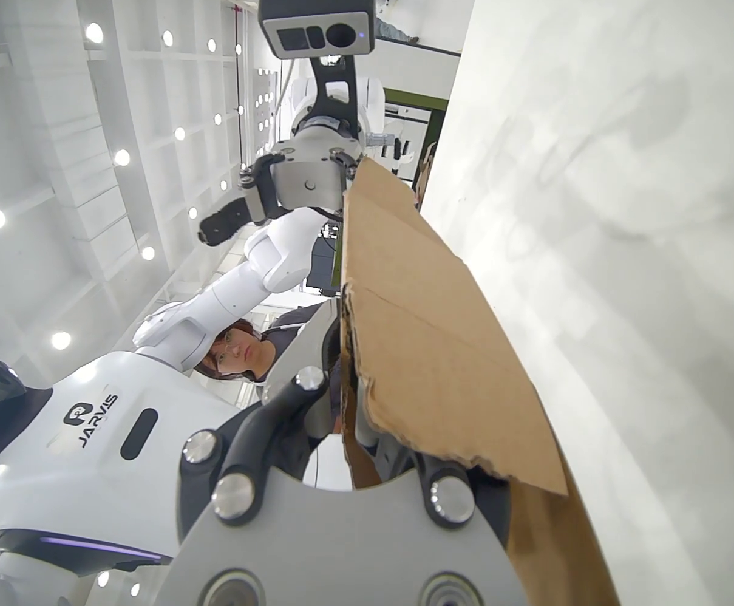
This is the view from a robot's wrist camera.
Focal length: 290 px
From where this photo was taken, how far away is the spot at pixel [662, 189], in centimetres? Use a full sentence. In camera coordinates, the spot at pixel [662, 189] has a depth of 17.4 cm.
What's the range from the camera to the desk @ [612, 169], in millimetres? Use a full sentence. The depth of the desk @ [612, 169] is 211 mm.
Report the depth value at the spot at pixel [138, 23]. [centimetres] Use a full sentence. The camera is separated from the spot at pixel [138, 23] by 344.0 cm.
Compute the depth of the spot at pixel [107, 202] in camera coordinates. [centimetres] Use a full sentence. In this image, the depth of the spot at pixel [107, 202] is roughly 377.0 cm.
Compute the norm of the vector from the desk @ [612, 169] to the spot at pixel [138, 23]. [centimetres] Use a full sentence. The Euclidean distance from the desk @ [612, 169] to the spot at pixel [138, 23] measures 605.4 cm.
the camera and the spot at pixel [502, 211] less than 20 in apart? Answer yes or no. yes
